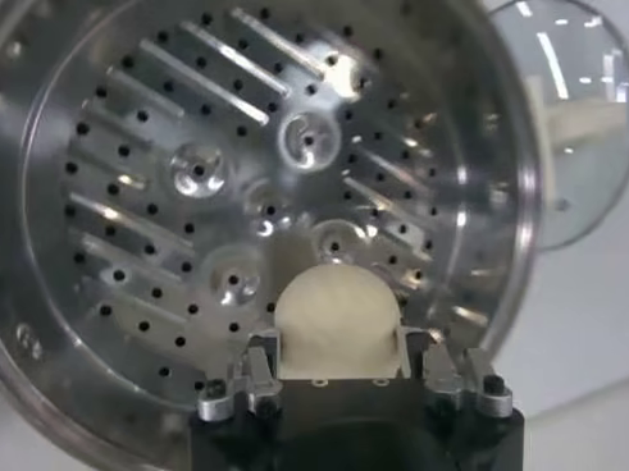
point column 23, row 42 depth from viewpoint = 0.19 m
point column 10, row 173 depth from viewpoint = 0.22 m
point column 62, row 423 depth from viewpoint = 0.19 m
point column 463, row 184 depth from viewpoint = 0.29 m
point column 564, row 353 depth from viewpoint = 0.54 m
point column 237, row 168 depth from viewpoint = 0.27 m
